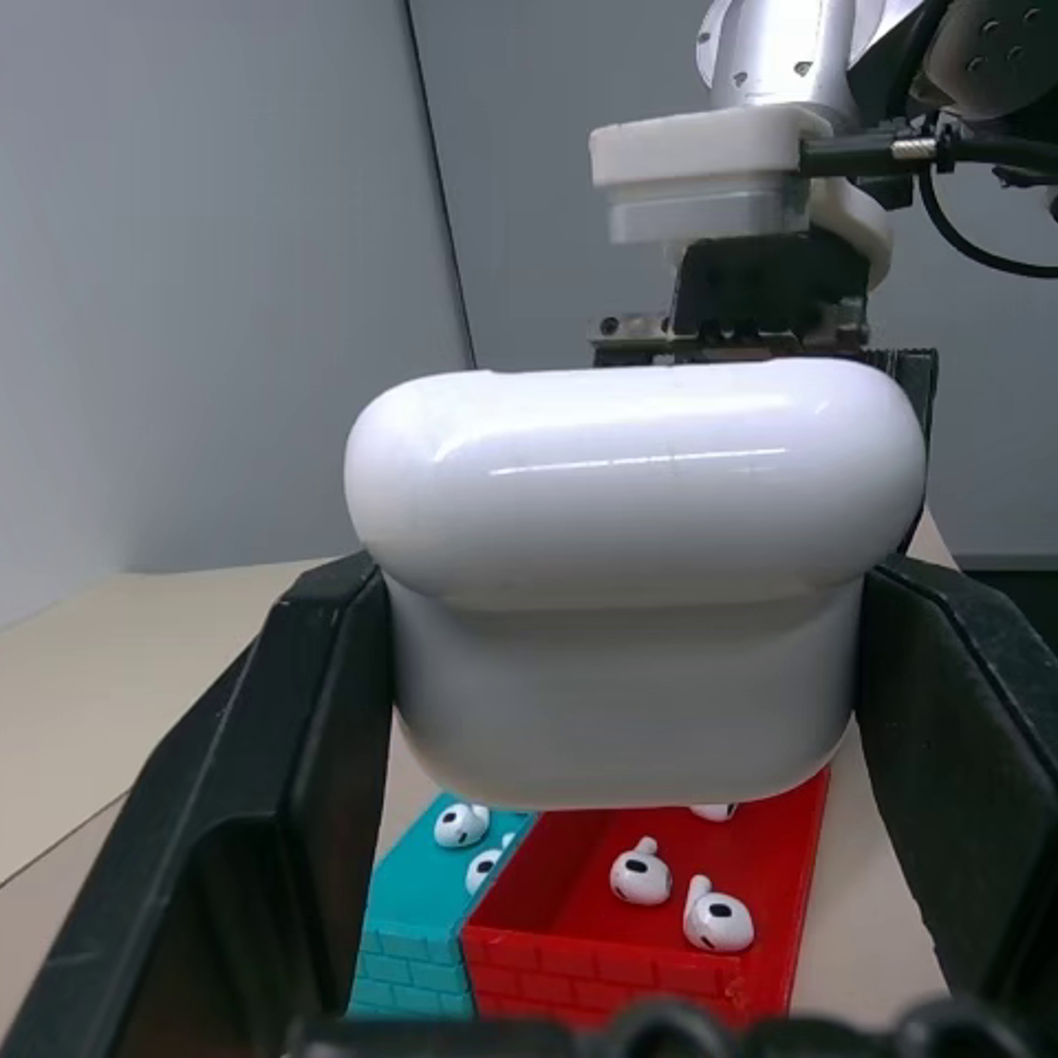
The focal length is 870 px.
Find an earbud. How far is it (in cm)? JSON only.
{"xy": [717, 920], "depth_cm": 22.6}
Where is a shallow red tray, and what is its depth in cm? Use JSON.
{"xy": [565, 953], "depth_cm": 19.9}
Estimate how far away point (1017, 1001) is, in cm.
6.6
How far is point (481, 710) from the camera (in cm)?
8.9
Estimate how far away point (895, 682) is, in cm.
8.3
